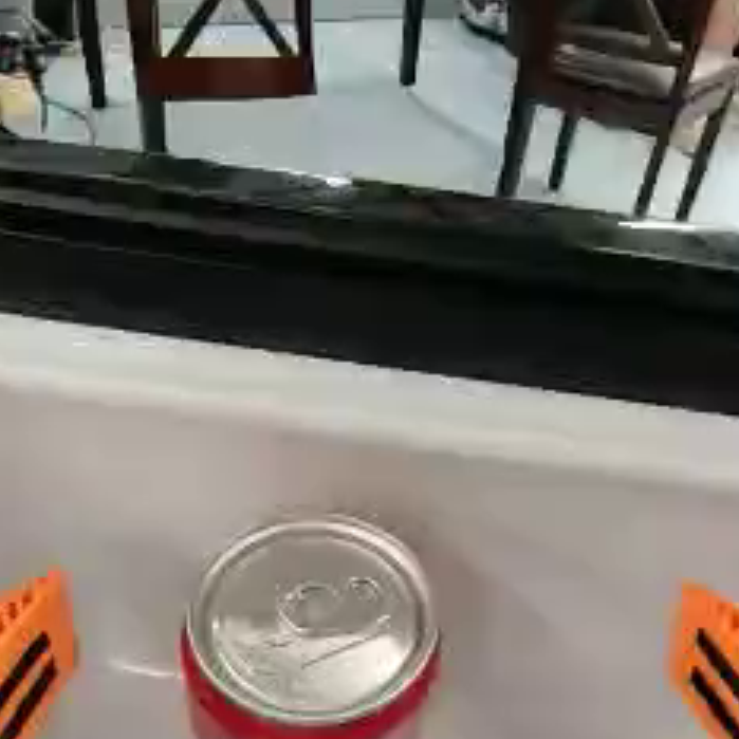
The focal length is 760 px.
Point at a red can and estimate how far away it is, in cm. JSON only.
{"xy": [312, 623], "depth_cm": 16.1}
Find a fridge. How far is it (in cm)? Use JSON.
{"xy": [4, 369], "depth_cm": 15.9}
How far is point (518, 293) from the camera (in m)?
0.142
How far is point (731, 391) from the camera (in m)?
0.149
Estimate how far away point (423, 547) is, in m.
0.190
